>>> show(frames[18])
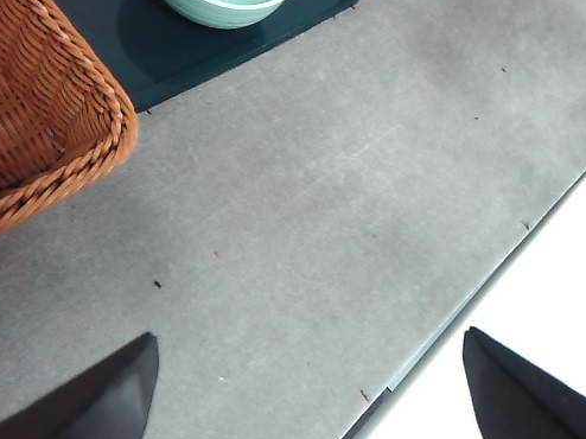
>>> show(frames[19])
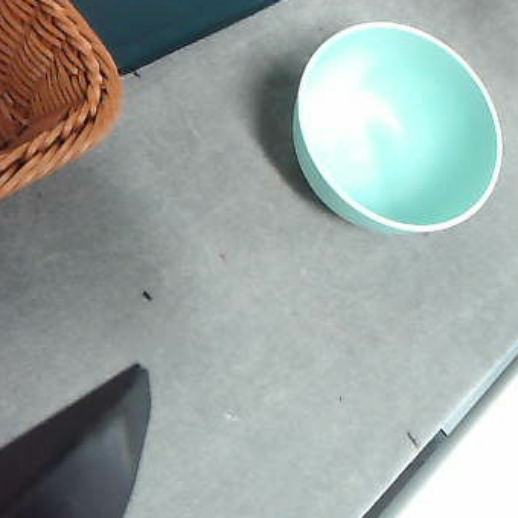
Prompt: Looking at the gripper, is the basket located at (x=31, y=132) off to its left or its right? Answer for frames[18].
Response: Left, I think.

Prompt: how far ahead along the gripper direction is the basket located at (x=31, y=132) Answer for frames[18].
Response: The basket located at (x=31, y=132): 226 mm.

